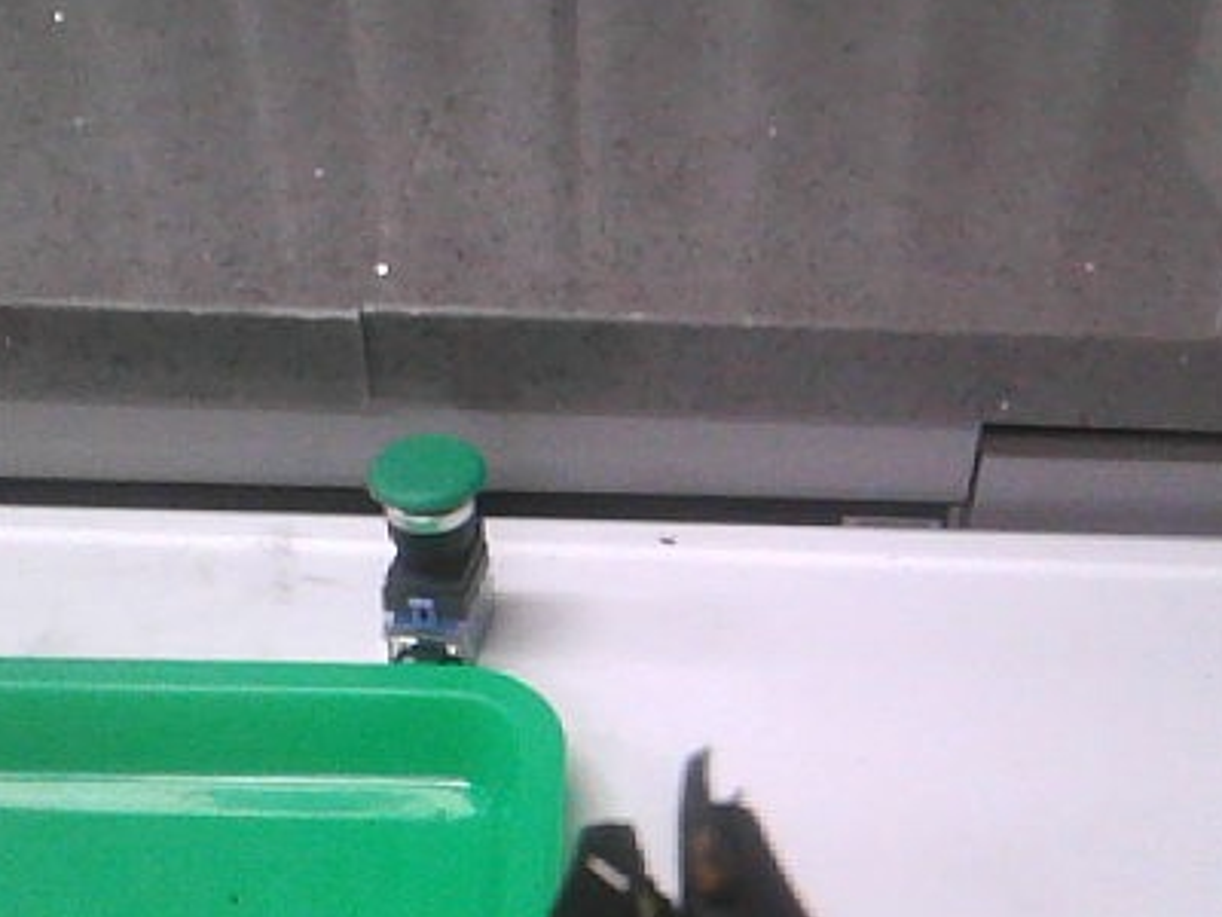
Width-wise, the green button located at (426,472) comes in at 3.6 cm.
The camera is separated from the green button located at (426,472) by 48.4 cm.
